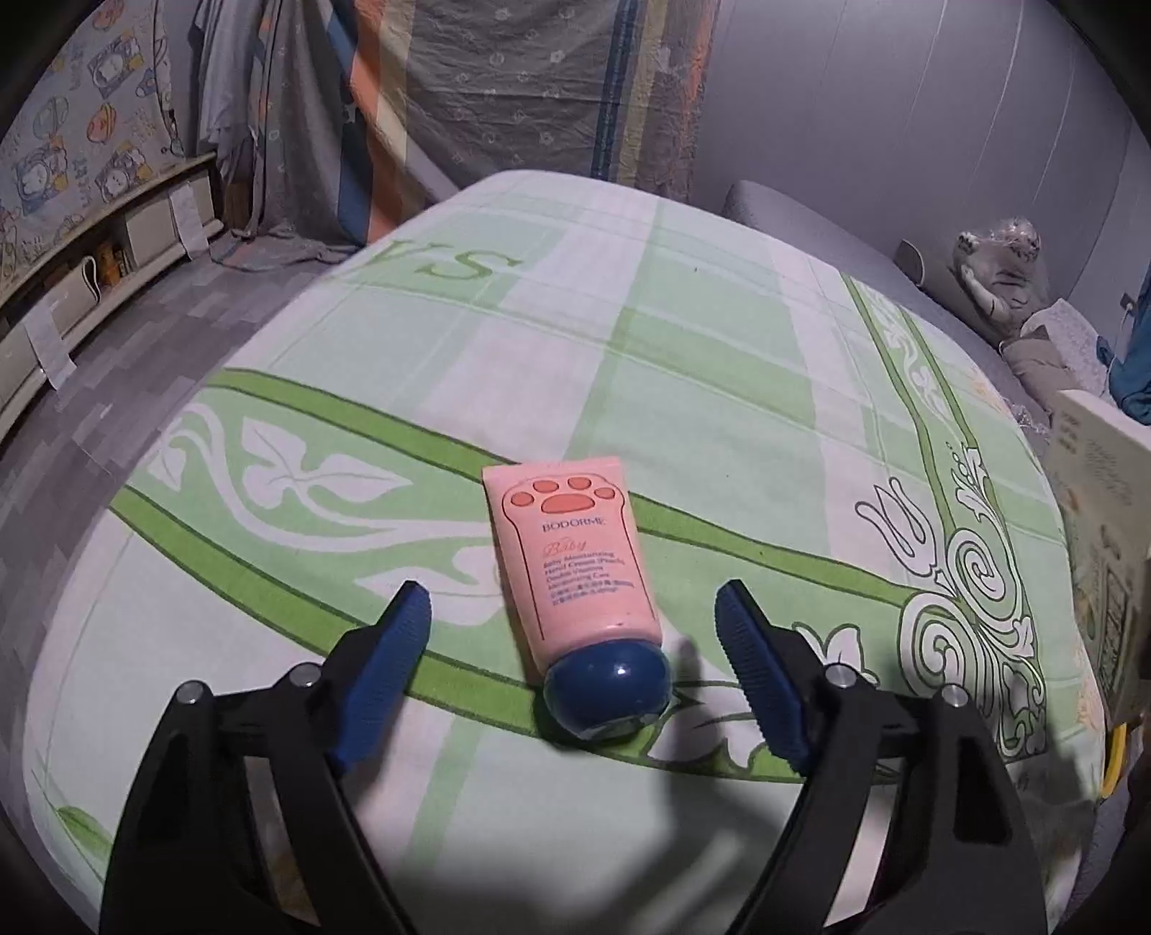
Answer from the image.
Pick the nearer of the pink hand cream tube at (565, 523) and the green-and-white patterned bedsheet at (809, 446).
pink hand cream tube
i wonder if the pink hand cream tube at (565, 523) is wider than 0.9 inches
Yes
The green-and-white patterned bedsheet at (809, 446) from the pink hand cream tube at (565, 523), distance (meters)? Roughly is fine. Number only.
0.15
